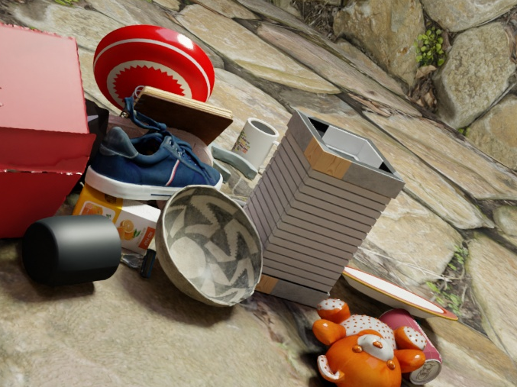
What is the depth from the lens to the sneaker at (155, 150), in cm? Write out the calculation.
Opposite edges: (126, 107), (221, 182)
Real size across the view ≈ 18.6 cm
Size in pixels = √((221 − 126)² + (182 − 107)²) = 121 px
Focal length ≈ 700 px
Distance = focal length × real size / size in pixels = 700 × 18.6 / 121 = 107.6 cm
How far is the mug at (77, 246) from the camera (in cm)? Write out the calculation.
Opposite edges: (21, 250), (121, 250)
Real size across the view ≈ 12.6 cm
Size in pixels = 121 − 21 = 100 px
Distance = focal length × real size / size in pixels = 700 × 12.6 / 100 = 88.2 cm
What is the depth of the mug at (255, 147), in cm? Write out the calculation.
Opposite edges: (266, 122), (244, 158)
Real size across the view ≈ 9.0 cm
Size in pixels = √((266 − 244)² + (158 − 122)²) = 42 px
Distance = focal length × real size / size in pixels = 700 × 9.0 / 42 = 150.0 cm
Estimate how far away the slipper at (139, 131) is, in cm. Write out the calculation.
Opposite edges: (108, 121), (212, 155)
Real size across the view ≈ 18.6 cm
Size in pixels = √((212 − 108)² + (155 − 121)²) = 109 px
Distance = focal length × real size / size in pixels = 700 × 18.6 / 109 = 119.4 cm
